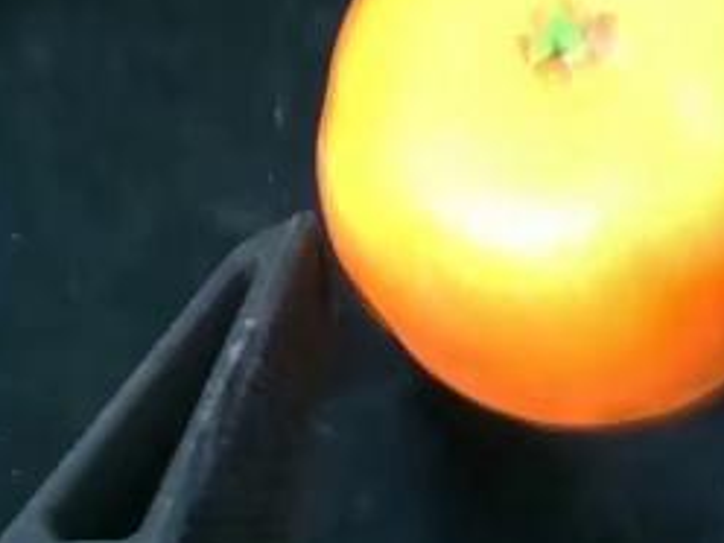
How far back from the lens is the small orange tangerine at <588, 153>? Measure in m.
I'd say 0.104 m.

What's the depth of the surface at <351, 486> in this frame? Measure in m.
It's roughly 0.155 m from the lens.

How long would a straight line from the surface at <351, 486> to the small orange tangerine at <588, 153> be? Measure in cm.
My estimate is 7.4 cm.

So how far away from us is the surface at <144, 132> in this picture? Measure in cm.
Around 16.8 cm.

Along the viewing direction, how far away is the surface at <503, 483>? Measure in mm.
Approximately 154 mm.

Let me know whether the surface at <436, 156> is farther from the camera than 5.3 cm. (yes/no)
yes

